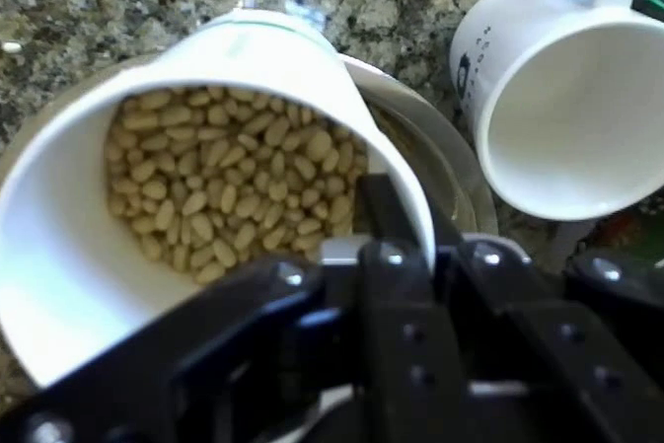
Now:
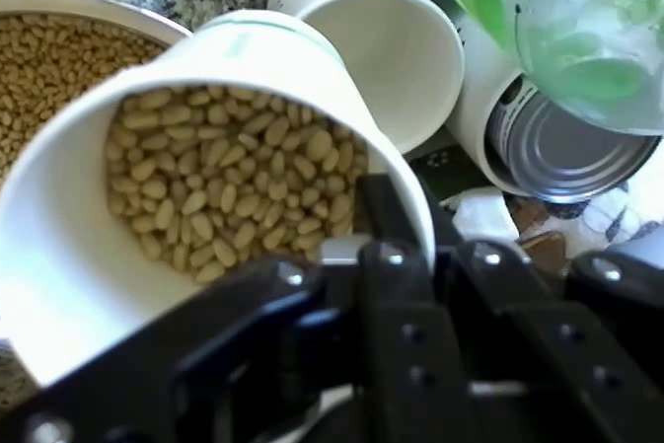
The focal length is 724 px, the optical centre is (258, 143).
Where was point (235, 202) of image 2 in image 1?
moved
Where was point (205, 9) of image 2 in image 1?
[381, 51]
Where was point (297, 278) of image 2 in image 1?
on the gripper
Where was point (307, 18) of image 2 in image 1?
[533, 57]
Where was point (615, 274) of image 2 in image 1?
on the gripper
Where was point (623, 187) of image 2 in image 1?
out of view
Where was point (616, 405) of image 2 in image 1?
on the gripper
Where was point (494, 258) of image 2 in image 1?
on the gripper
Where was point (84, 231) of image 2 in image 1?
moved
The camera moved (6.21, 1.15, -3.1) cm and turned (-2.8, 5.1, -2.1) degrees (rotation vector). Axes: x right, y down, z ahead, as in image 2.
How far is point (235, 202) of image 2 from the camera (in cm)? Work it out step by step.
In image 1: it moved, so can't triangulate
Depth ≈ 19.2 cm
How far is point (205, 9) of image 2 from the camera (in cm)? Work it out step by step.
In image 1: (381, 51)
Lens distortion: small
Corrected for the turn = (381, 51) rotated by (2.8, -5.1, 2.1) degrees = (320, 19)
Shift in x = 320 − 205 = 115 px
Pixels from centre = 320 − 258 = 62 px
Depth = (focal length × move right − pixels from centre × move ahead) ÷ shift = (724 × 6.21 − 62 × (-3.1)) ÷ 115 = (4496.04 − (-192.2)) ÷ 115 = 4688.24 ÷ 115 = 40.8 cm
